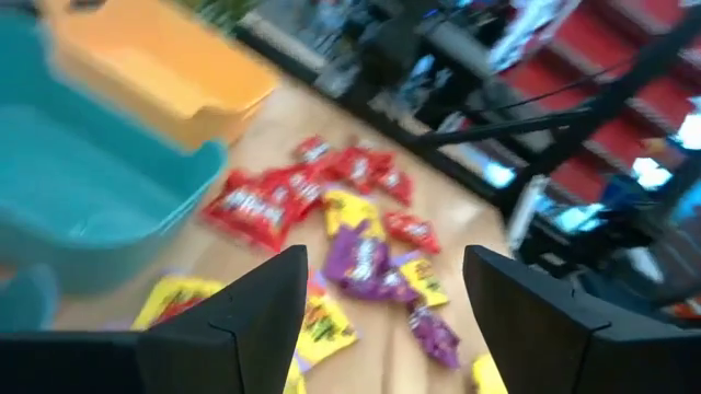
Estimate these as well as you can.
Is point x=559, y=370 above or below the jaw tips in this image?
below
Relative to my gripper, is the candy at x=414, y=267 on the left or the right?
right
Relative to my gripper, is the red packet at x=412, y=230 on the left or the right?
right
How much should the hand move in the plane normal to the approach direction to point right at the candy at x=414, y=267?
0.060 meters to the right, 0.160 meters down
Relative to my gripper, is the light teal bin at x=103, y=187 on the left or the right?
left
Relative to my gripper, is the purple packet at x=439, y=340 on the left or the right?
right
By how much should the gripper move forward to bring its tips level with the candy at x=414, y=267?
0.268 meters
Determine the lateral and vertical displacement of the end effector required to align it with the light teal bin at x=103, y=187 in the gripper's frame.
0.216 meters to the left, 0.033 meters down
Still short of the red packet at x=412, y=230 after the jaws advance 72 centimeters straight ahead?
no
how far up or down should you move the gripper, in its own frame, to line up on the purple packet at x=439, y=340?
0.200 meters down
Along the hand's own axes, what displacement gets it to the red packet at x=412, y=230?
0.067 meters to the right, 0.144 meters down, 0.337 meters forward
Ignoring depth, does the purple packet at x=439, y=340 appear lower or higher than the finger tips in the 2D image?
lower
